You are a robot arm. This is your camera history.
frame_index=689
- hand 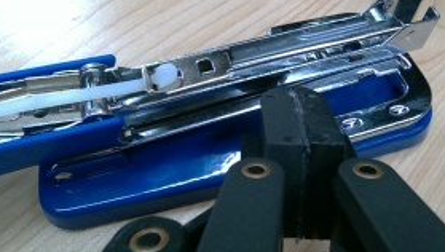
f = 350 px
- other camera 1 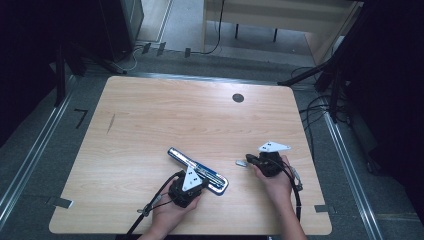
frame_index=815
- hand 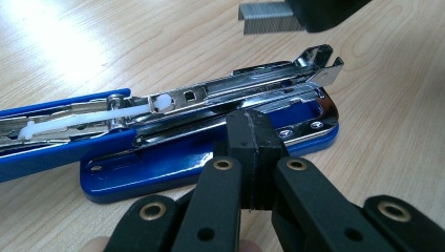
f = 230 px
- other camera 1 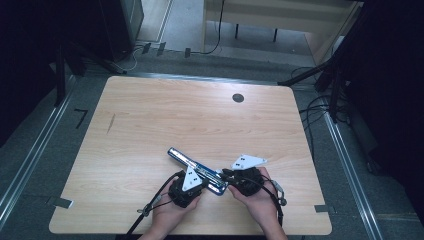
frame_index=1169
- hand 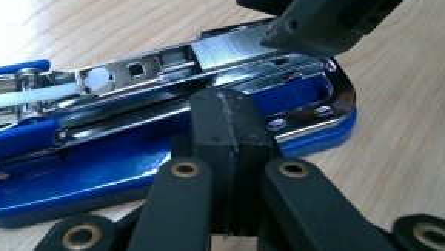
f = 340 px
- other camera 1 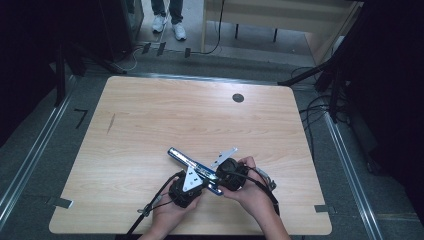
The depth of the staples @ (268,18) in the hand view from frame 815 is 3.6 in.
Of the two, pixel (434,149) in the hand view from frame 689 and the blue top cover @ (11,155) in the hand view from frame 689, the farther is pixel (434,149) in the hand view from frame 689.
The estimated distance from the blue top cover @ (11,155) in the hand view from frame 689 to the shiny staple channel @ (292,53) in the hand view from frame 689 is 3.2 in.
